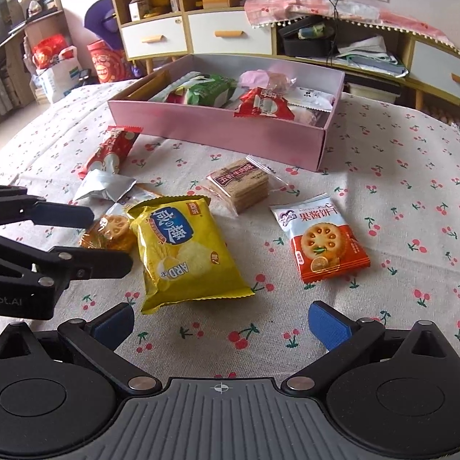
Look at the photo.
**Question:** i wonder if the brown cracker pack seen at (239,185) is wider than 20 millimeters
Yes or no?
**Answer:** yes

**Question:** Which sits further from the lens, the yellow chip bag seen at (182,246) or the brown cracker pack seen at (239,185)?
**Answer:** the brown cracker pack

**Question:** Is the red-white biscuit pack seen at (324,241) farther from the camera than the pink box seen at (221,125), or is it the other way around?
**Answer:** the pink box

